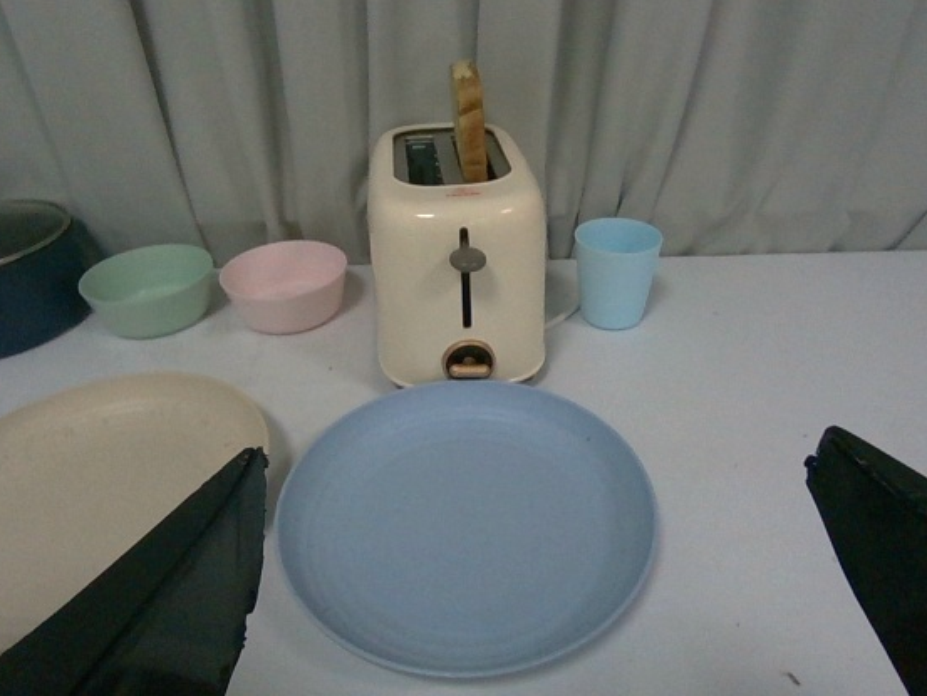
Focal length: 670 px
1. tcp to the beige plate at [66, 495] along the approach axis, how far
[m]
0.240
2. tcp to the blue plate at [466, 527] along the approach axis, how far
[m]
0.209
3. Give me the side offset to the blue plate at [466, 527], measured from the fingertips. [m] Count right as positive.
-0.003
4. From the wrist cam's point of view, where is the beige plate at [66, 495] relative to the gripper's aim, horizontally and vertically, in m? Count right and down as positive.
-0.270, 0.263
